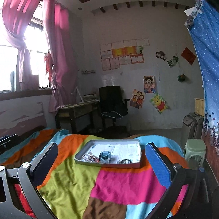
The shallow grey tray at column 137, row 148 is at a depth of 585 mm.
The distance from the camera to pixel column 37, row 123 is 1096 mm.
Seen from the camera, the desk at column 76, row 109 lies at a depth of 1377 mm.
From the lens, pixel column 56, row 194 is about 264 mm away.
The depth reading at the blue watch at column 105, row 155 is 508 mm.
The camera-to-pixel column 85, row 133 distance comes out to 2151 mm.
